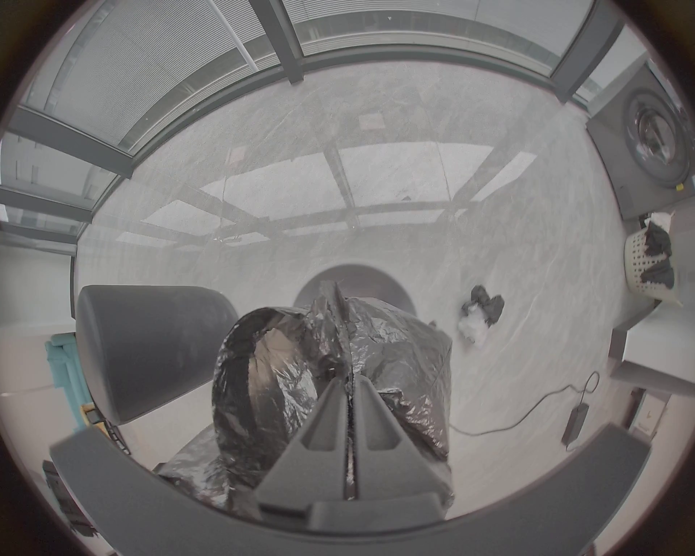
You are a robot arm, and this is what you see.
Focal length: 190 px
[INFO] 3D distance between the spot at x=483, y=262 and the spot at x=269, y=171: 76.8 cm
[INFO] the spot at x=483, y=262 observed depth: 48.2 cm
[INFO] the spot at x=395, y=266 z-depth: 52.1 cm
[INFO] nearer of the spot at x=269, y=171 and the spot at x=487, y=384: the spot at x=487, y=384
